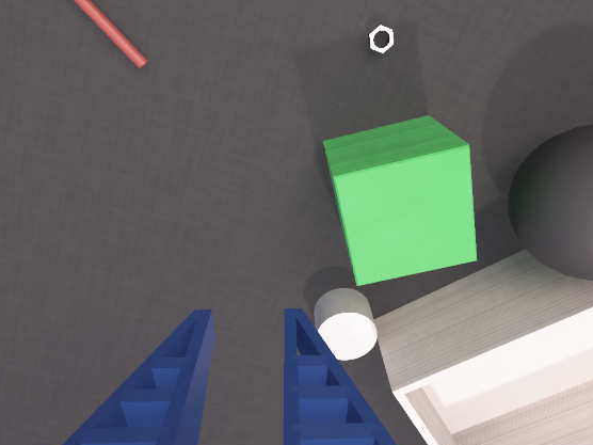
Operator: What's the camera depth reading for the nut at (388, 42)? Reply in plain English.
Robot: Its depth is about 7.1 inches.
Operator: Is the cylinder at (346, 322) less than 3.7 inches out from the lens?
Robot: no
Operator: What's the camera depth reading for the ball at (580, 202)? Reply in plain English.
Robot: About 6.3 inches from the camera.
